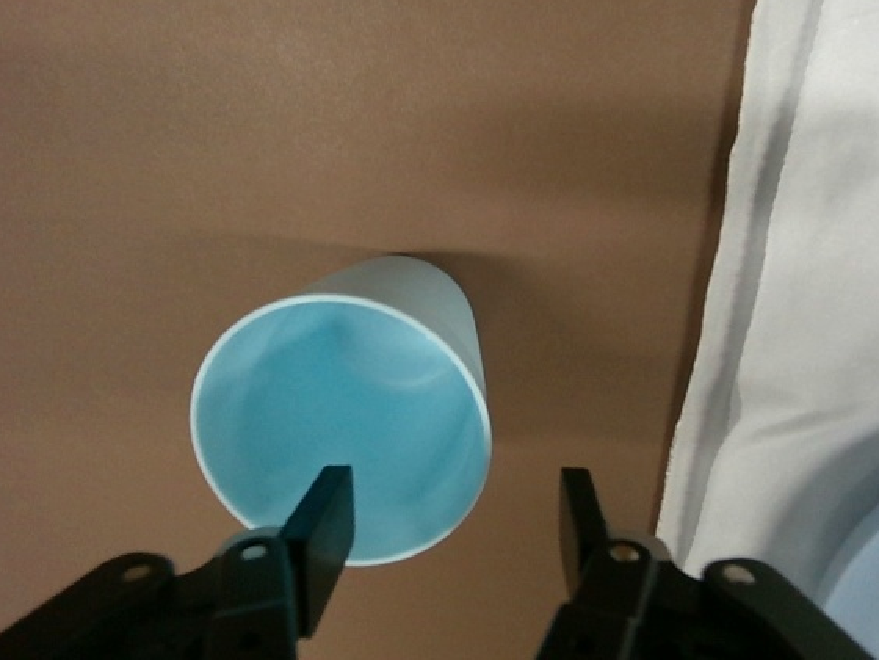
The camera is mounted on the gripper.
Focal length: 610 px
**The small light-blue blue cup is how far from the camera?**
23.3 centimeters

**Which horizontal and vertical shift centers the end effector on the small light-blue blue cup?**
Left: 4.2 centimeters, up: 2.5 centimeters

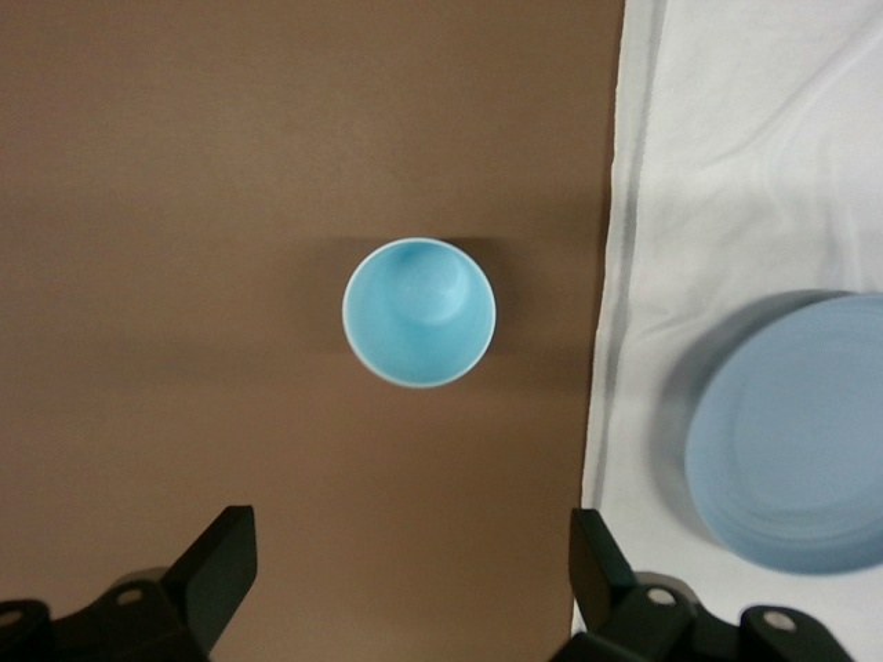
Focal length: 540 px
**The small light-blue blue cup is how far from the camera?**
34.6 centimeters

